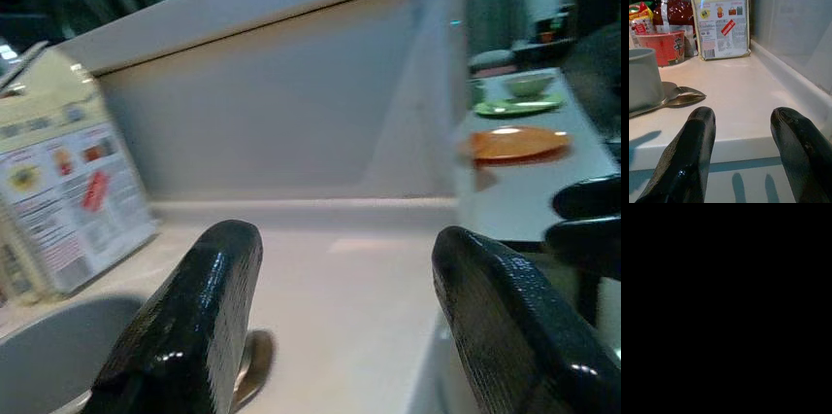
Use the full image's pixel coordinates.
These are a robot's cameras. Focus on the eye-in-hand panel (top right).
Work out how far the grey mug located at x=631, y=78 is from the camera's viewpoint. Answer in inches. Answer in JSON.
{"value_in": 9}
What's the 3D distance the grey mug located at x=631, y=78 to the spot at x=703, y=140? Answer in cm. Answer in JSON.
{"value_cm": 20}
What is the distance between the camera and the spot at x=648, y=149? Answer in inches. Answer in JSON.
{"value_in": 7}
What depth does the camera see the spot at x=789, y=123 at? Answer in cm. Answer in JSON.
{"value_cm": 8}
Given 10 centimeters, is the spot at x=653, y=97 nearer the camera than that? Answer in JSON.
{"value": false}
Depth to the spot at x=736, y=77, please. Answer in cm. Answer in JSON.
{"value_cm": 36}
